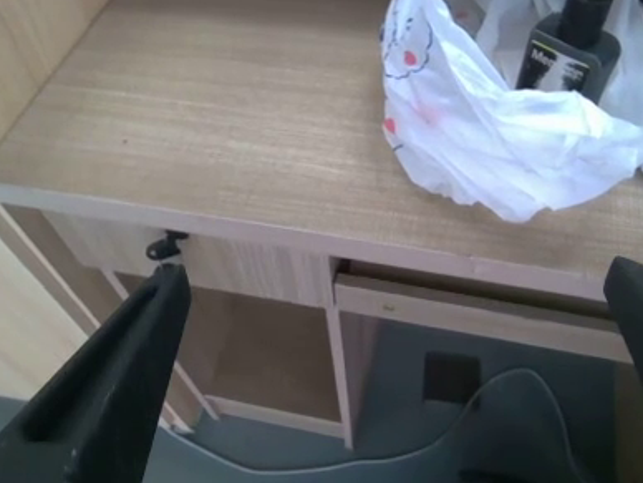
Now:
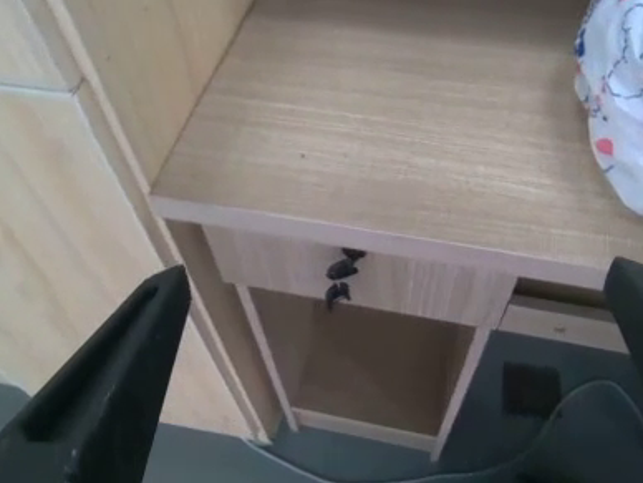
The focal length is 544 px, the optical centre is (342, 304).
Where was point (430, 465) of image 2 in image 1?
[345, 451]
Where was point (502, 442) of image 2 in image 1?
[419, 429]
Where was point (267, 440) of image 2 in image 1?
[187, 428]
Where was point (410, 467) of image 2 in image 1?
[325, 453]
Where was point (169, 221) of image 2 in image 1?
[8, 206]
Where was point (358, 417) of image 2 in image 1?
[269, 404]
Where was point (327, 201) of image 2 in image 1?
[138, 183]
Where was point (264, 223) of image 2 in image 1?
[79, 205]
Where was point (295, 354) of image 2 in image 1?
[203, 342]
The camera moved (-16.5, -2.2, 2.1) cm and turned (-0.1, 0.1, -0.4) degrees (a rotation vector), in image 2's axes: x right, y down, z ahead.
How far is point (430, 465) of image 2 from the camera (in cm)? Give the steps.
In image 1: (345, 451)
Lens distortion: small
With the camera's turn undone = (345, 451) rotated by (0.1, -0.1, 0.4) degrees = (343, 450)
Shift in x = 343 - 430 = -87 px
Pixels from centre = 343 - 342 = 1 px
Depth = (focal length * move right - pixels from centre * move ahead) / shift = (544 * (-16.5) - 1 * 2.1) / (-87) = (-8976 - 2.1) / (-87) = -8978.1 / (-87) = 103.2 cm
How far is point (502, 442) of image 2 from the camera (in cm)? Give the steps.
In image 1: (419, 429)
Lens distortion: small
With the camera's turn undone = (419, 429) rotated by (0.1, -0.1, 0.4) degrees = (417, 429)
Shift in x = 417 - 502 = -85 px
Pixels from centre = 417 - 342 = 75 px
Depth = (focal length * move right - pixels from centre * move ahead) / shift = (544 * (-16.5) - 75 * 2.1) / (-85) = (-8976 - 157.5) / (-85) = -9133.5 / (-85) = 107.5 cm
